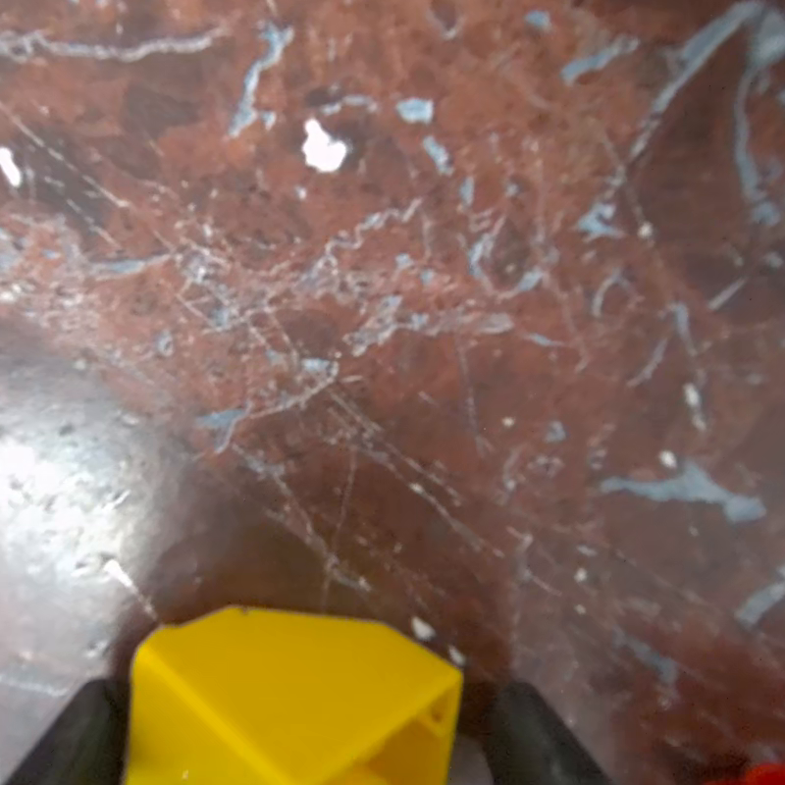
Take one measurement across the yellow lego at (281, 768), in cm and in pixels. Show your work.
True size ≈ 4.0 cm
Opposite edges: (128, 758), (446, 779)
Size in the image = √((446 − 128)² + (779 − 758)²) = 319 px
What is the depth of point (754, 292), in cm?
8.7
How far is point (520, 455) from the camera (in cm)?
9.1
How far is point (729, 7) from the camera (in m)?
0.082
